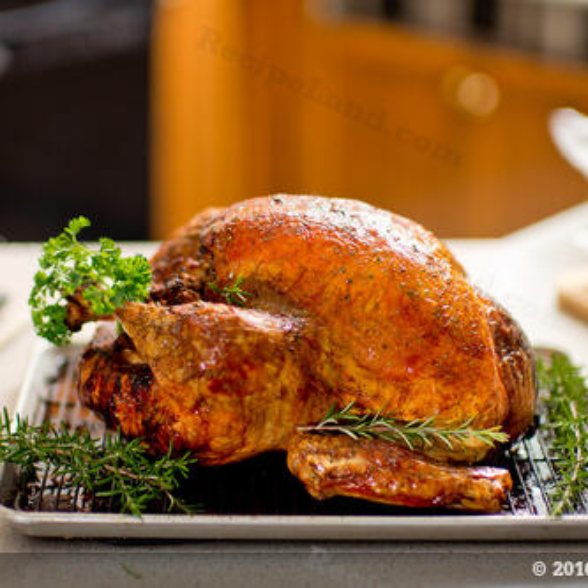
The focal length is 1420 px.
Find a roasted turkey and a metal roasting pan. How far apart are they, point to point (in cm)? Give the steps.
Roasted turkey: pixel (315, 352), depth ≈ 104.5 cm
Metal roasting pan: pixel (292, 507), depth ≈ 103.4 cm
Offset across the image ≈ 11.4 cm
Depth offset = 104.5 − 103.4 = 1.1 cm
Straight-line distance = √(offset across the image² + depth offset²) = √(11.4² + 1.1²) = 11.5 cm
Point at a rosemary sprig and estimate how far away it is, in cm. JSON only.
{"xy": [90, 463], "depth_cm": 104.0}
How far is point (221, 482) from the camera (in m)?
1.060
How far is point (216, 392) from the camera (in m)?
1.026
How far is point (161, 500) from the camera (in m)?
1.031
